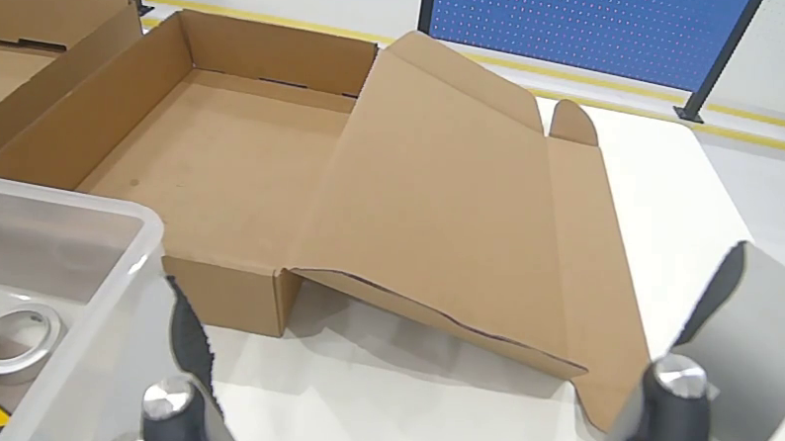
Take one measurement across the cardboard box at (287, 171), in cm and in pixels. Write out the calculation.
Real span ≈ 47.9 cm
Opposite edges: (52, 109), (626, 261)
Span in pixels = √((626 − 52)² + (261 − 109)²) = 594 px
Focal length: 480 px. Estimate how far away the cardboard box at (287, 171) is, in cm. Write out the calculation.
Depth = focal length × real span ÷ span in pixels = 480 × 47.9 ÷ 594 = 38.7 cm
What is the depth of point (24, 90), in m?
0.357
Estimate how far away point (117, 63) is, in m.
0.401
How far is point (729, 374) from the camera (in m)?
0.081
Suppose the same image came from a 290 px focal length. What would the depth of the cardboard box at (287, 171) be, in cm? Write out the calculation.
Depth = focal length × real span ÷ span in pixels = 290 × 47.9 ÷ 594 = 23.4 cm
